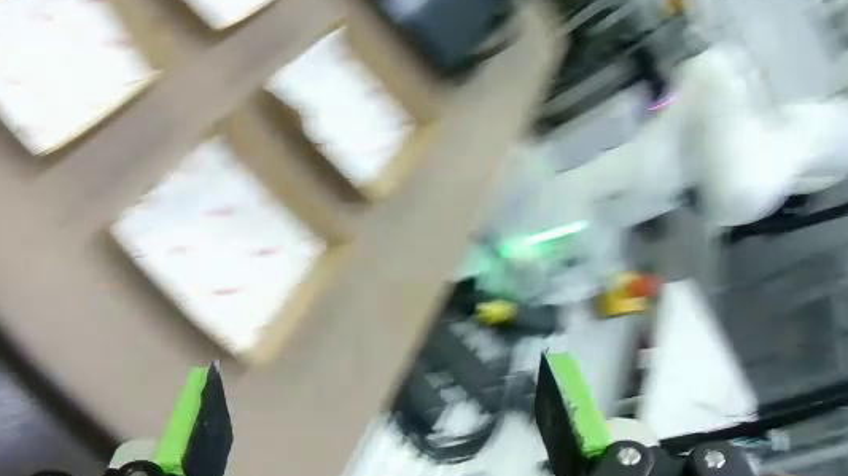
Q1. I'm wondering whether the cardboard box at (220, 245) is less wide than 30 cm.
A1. yes

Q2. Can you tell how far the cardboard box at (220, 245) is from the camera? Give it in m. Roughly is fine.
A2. approx. 0.42 m

